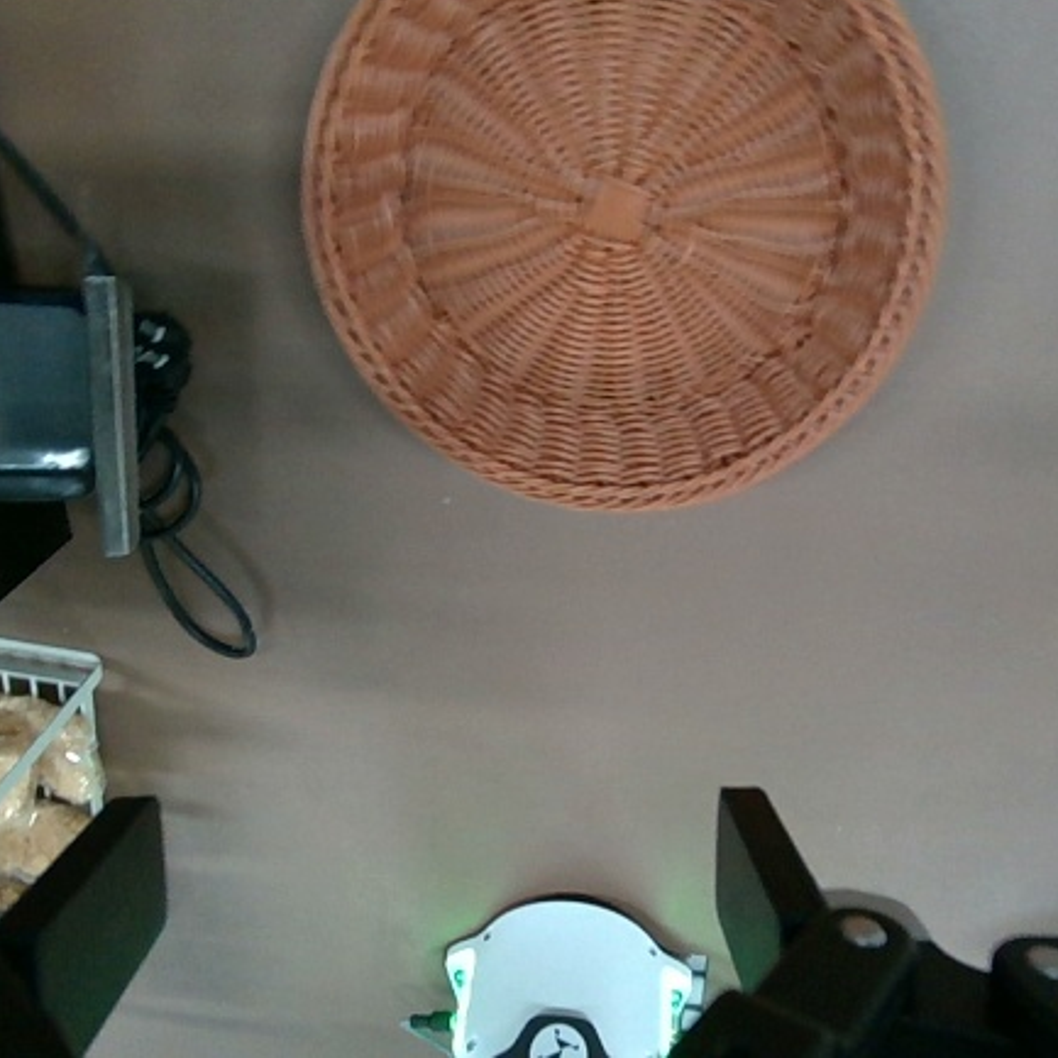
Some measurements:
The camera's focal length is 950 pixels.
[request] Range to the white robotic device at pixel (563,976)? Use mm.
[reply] In camera coordinates, the white robotic device at pixel (563,976) has a depth of 657 millimeters.
